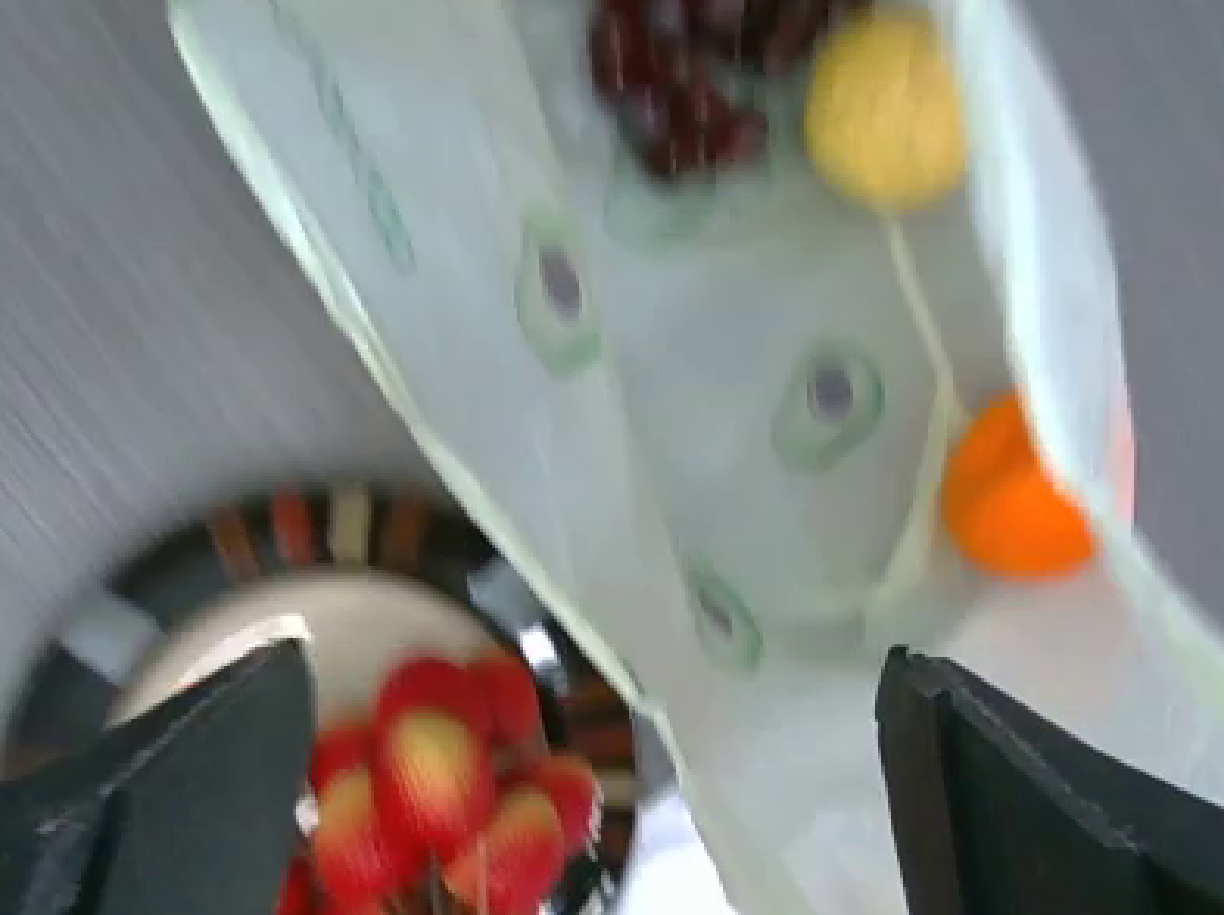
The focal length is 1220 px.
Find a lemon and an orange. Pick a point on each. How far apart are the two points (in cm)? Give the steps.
Lemon: at (882, 110), depth ≈ 44.4 cm
Orange: at (1013, 524), depth ≈ 47.5 cm
Gap across the image ≈ 16.2 cm
Depth gap = 47.5 - 44.4 = 3.1 cm
Distance = √(gap across the image² + depth gap²) = √(16.2² + 3.1²) = 16.5 cm
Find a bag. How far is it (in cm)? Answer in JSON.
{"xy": [696, 399], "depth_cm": 48.9}
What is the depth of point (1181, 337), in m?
0.574
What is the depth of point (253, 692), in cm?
12.9
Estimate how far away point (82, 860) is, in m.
0.088
